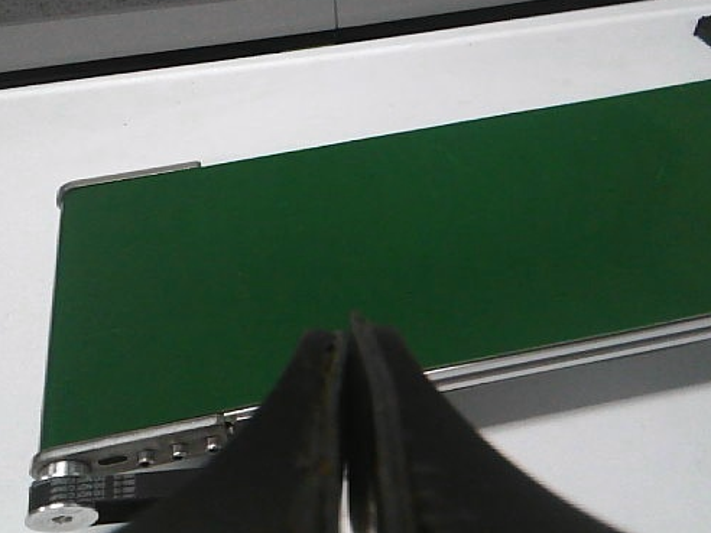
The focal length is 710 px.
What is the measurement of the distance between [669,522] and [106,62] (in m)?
0.488

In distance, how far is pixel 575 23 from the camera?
22.40 inches

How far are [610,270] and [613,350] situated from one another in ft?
0.126

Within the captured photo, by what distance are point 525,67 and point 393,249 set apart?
0.847 ft

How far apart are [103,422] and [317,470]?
259mm

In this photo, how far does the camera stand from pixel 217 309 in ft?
1.114

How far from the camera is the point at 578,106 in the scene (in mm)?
411

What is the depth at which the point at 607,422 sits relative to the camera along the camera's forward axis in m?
0.373

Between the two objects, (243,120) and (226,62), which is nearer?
(243,120)

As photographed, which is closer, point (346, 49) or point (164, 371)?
point (164, 371)

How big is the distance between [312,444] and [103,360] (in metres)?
0.270

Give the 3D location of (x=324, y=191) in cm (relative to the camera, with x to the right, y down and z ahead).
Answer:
(-1.7, -4.1, 38.0)

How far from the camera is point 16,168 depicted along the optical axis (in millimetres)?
493

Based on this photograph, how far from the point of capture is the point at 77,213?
1.236 ft

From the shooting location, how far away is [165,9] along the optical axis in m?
0.518

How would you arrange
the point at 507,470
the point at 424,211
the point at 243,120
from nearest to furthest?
the point at 507,470
the point at 424,211
the point at 243,120

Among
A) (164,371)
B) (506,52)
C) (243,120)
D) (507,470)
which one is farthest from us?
(506,52)

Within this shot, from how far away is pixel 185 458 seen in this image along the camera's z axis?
0.312 m

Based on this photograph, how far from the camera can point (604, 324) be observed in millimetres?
327

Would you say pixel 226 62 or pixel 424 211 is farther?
pixel 226 62

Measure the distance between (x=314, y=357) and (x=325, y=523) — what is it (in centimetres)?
3.6

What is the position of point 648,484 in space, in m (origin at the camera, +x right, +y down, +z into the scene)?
(0.140, 0.104, 0.354)

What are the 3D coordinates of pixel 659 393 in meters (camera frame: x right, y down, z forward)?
(0.158, 0.066, 0.381)
